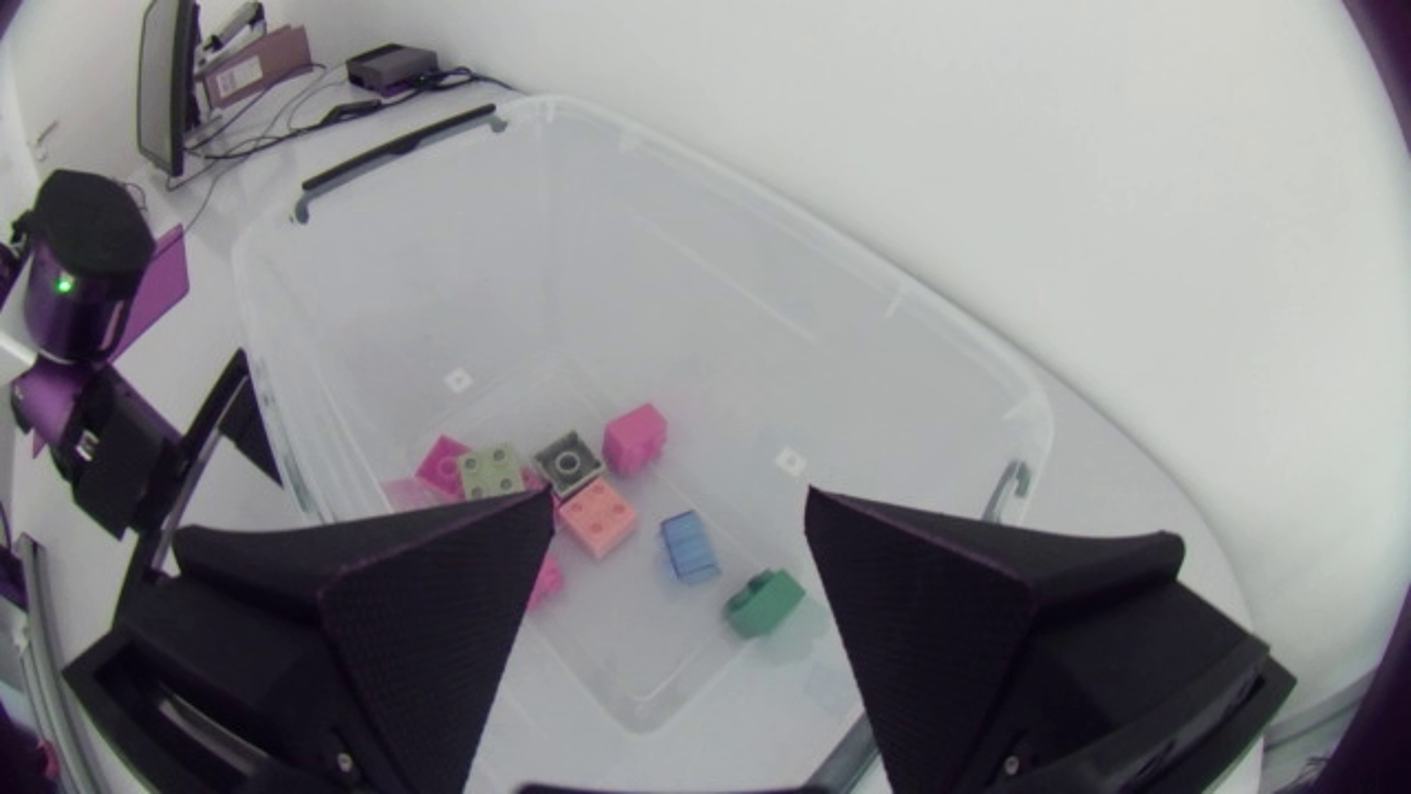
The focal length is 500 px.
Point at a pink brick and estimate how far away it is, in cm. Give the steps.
Location: (633, 433)
Edge pixels: (604, 456), (665, 425)
Size in the image = √((665 − 604)² + (456 − 425)²) = 68 px
Physical size ≈ 4.0 cm
Distance from the camera = focal length × physical size / size in the image = 500 × 4.0 / 68 = 29.4 cm
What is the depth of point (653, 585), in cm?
25.8
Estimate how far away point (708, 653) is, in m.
0.236
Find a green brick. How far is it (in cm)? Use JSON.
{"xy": [761, 605], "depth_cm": 22.2}
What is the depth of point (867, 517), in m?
0.081
